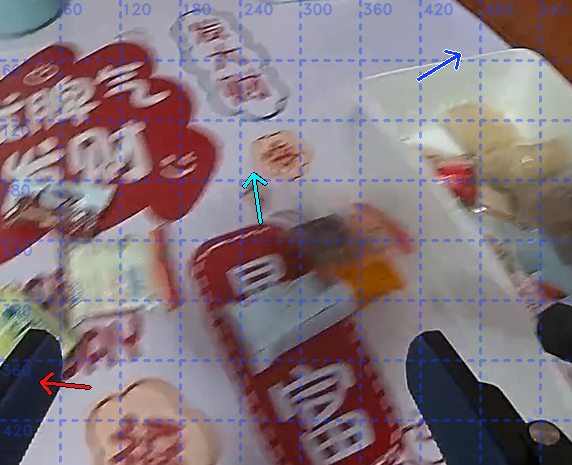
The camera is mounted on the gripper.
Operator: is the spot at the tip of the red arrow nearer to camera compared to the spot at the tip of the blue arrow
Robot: yes
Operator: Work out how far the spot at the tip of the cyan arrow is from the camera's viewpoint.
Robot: 386 mm
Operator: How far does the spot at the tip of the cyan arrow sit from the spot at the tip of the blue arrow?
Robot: 343 mm
